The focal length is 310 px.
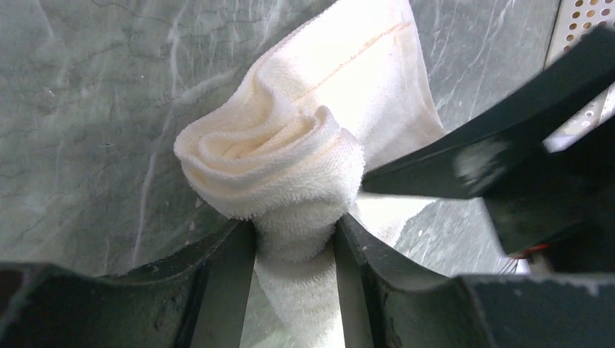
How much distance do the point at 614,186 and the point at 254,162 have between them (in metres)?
0.144

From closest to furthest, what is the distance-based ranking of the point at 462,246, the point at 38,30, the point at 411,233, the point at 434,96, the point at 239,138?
the point at 38,30, the point at 239,138, the point at 434,96, the point at 411,233, the point at 462,246

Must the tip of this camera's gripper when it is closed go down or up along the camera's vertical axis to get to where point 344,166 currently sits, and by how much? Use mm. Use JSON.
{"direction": "up", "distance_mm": 21}

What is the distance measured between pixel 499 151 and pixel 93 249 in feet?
0.587

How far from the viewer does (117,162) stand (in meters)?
0.111

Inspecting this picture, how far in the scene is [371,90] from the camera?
0.185m

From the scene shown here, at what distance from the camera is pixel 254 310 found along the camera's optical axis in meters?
0.176

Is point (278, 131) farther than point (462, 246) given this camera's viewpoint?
No

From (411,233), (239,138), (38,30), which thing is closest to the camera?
(38,30)

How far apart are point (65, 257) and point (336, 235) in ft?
0.316

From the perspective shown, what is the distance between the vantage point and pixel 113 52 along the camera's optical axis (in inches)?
4.03

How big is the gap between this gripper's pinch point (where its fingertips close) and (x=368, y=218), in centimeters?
8.5

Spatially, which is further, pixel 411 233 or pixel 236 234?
pixel 411 233

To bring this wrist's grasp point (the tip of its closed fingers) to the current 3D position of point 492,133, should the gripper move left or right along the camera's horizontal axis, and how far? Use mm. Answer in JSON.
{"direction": "right", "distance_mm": 90}

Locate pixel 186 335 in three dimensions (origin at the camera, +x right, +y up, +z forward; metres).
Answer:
(-0.024, -0.032, 0.062)

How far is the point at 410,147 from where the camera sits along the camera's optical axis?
0.213 metres

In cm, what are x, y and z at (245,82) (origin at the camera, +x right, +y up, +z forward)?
(-2.6, 4.1, 13.6)

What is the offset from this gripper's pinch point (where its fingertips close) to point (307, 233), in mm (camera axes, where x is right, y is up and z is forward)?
(6, -6, -23)

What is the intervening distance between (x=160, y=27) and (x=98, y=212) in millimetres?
69

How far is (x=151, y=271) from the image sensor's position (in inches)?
2.86

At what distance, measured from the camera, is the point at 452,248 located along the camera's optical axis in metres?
0.390

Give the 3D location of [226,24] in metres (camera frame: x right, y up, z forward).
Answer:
(-0.032, 0.062, 0.126)

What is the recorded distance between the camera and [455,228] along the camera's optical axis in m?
0.378

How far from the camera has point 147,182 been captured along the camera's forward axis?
12.0 cm

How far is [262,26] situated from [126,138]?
0.243ft

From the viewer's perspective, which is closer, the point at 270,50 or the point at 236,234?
the point at 236,234

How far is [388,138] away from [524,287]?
0.178 m
